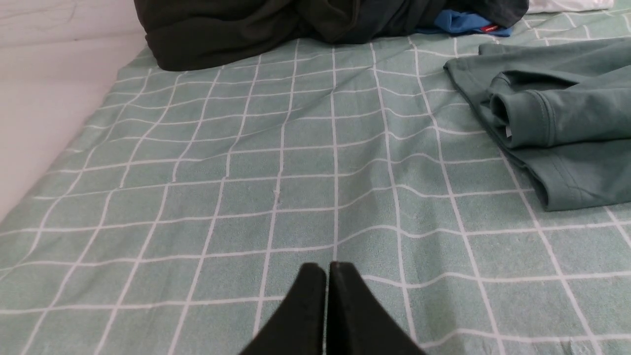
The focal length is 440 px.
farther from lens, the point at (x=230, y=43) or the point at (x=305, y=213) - The point at (x=230, y=43)
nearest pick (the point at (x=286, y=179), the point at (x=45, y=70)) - The point at (x=286, y=179)
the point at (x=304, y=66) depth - 21.0 inches
